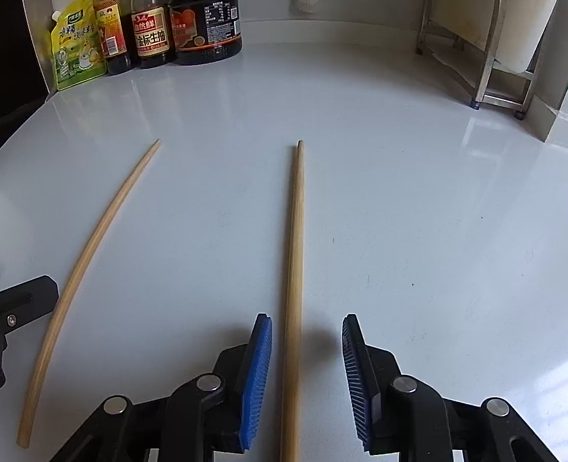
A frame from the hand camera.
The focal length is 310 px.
Prompt: Let me know the depth of the spot at pixel (316, 63). Report lengths in centimetres. Format: JSON
Response: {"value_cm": 35.8}

Prompt: How far away does the spot at pixel (147, 336) sit from the point where this was shot, in centimetres? Format: JSON
Response: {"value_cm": 13.2}

Prompt: Depth comparison between the spot at pixel (385, 346) and the spot at pixel (249, 29): which is farther? Format: JSON
Response: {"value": "spot at pixel (249, 29)"}

